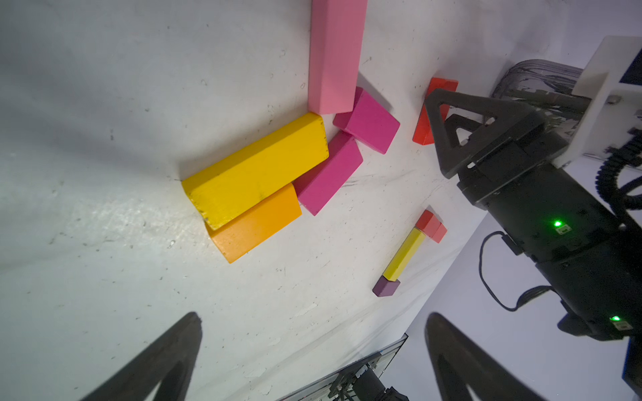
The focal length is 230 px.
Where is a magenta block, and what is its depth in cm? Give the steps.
Pixel: (368, 123)
Edge pixels: (357, 139), (379, 104)
Apparent size = √((379 − 357)² + (139 − 104)²) = 41 px
True size ≈ 2.9 cm
Depth = focal length × true size ÷ apparent size = 230 × 2.9 ÷ 41 = 16.3 cm
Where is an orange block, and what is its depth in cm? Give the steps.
Pixel: (275, 212)
Edge pixels: (215, 244), (299, 204)
Apparent size = √((299 − 215)² + (244 − 204)²) = 93 px
True size ≈ 5.9 cm
Depth = focal length × true size ÷ apparent size = 230 × 5.9 ÷ 93 = 14.6 cm
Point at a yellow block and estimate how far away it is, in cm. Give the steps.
Pixel: (224, 189)
Edge pixels: (196, 207), (324, 130)
Apparent size = √((324 − 196)² + (207 − 130)²) = 149 px
True size ≈ 8.8 cm
Depth = focal length × true size ÷ apparent size = 230 × 8.8 ÷ 149 = 13.6 cm
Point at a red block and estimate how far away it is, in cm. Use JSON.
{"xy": [422, 138], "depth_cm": 23.0}
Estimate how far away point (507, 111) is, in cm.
16.9
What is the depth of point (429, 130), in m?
0.225
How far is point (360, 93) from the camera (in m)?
0.154
